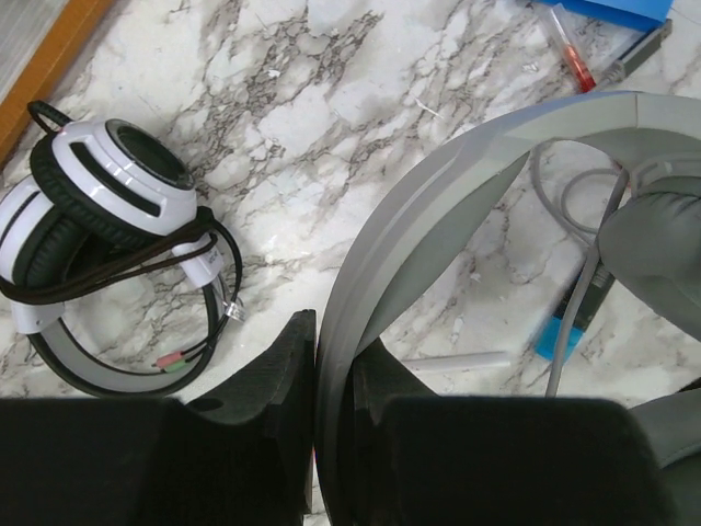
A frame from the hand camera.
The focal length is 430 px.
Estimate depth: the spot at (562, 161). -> That's 32.4 centimeters.
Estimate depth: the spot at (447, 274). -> That's 34.3 centimeters.
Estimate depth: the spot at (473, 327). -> That's 34.8 centimeters.
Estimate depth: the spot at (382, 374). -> That's 8.9 centimeters.
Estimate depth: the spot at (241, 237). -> That's 35.1 centimeters.
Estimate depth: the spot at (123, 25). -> That's 33.3 centimeters.
